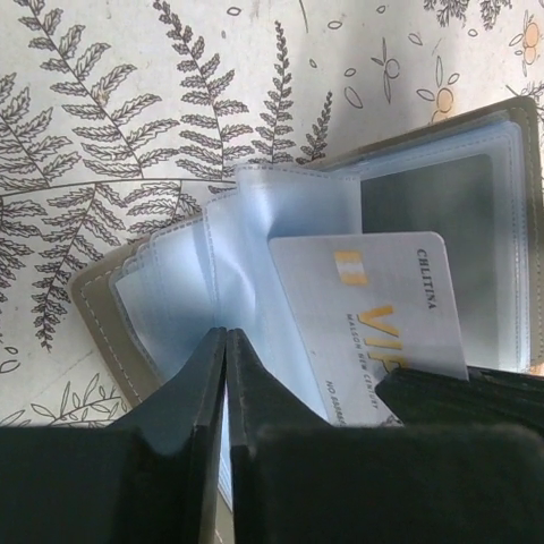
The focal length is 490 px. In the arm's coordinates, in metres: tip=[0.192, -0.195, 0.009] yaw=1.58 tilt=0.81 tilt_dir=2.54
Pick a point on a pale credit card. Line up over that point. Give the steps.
Pale credit card: pixel (366, 282)
Spot straight below the gripper: (215, 331)
Gap right in the image ≈ 0.031 m
Gap up in the image ≈ 0.019 m
Image right, in the arm's axes = (cos(yaw), sin(yaw)) = (cos(1.58), sin(1.58)) = (-0.009, 1.000)
Image up, in the arm's axes = (-sin(yaw), cos(yaw)) = (-1.000, -0.009)
Move = gap right × image right + gap up × image up = 0.031 × (-0.009, 1.000) + 0.019 × (-1.000, -0.009) = (-0.019, 0.031) m
Target = tip + move = (0.192, -0.195) + (-0.019, 0.031) = (0.173, -0.164) m
Length of the move = √((-0.019)² + 0.031²) = 0.036 m
Lined up already (within 0.02 m)? 0.036 ≥ 0.02, so no
